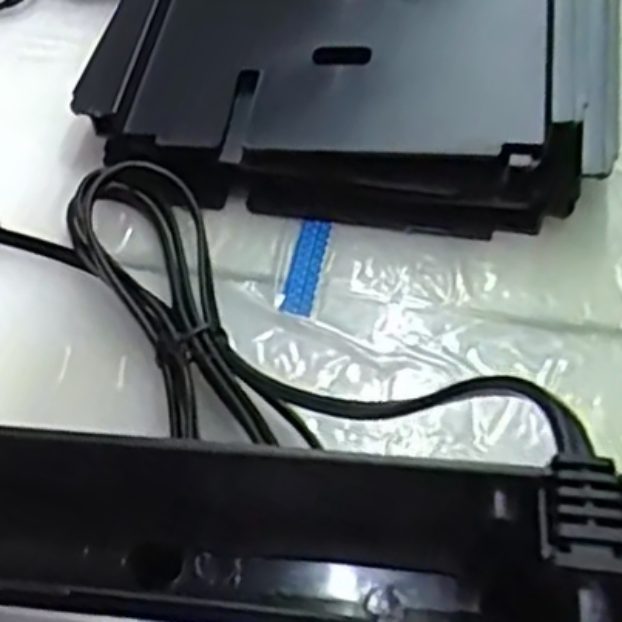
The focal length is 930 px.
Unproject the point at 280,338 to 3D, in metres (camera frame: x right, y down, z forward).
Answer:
(-0.012, 0.010, 0.345)

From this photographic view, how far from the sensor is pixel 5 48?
454mm

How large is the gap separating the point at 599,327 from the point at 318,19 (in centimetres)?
18.3

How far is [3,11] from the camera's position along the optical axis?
470 millimetres

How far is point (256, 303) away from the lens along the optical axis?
35.1 centimetres

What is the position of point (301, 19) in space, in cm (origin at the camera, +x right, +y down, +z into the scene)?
(-0.5, -12.8, 41.7)

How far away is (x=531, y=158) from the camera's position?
35.0cm

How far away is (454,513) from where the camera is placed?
0.16 m

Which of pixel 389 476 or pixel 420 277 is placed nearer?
pixel 389 476

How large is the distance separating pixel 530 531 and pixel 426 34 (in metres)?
0.30

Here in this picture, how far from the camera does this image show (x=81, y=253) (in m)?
0.36

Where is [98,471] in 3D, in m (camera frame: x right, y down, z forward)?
(-0.040, 0.030, 0.171)

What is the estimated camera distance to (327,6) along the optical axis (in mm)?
421

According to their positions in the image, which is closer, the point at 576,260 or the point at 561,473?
the point at 561,473

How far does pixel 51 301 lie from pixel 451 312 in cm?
15.5

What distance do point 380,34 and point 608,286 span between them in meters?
0.15

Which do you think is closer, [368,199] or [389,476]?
[389,476]

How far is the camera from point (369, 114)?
15.71 inches

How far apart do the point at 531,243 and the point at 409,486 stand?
0.22 m

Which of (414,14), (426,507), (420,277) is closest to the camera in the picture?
(426,507)

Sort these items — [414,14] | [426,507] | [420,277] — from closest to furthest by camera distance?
[426,507] → [420,277] → [414,14]

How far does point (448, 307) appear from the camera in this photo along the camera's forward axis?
347 mm

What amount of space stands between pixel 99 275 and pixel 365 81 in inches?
5.25
